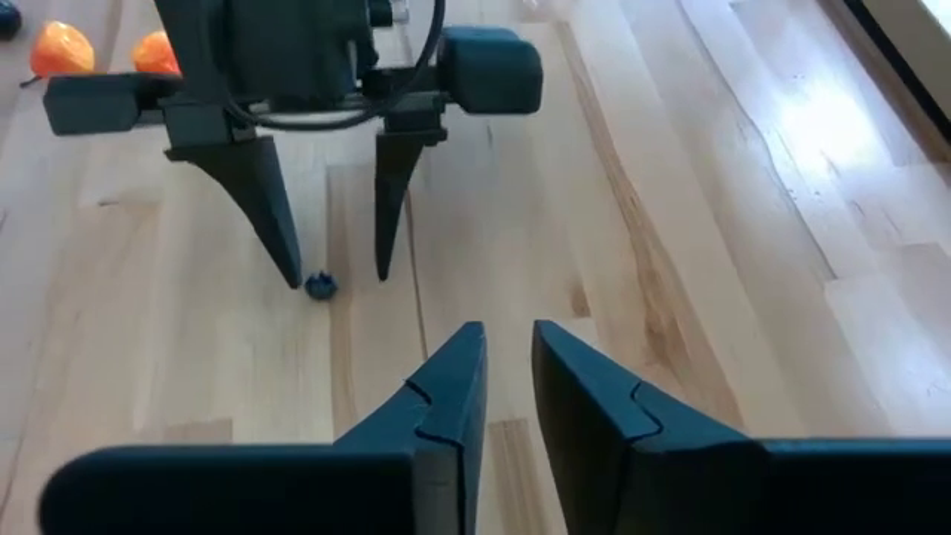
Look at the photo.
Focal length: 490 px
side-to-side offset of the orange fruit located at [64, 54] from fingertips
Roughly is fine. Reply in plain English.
10 inches left, approximately.

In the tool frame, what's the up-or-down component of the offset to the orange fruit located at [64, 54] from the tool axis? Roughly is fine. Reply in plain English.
Target offset 3 inches up.

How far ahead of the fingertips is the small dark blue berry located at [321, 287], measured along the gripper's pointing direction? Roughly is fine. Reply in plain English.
Around 5 inches to go.

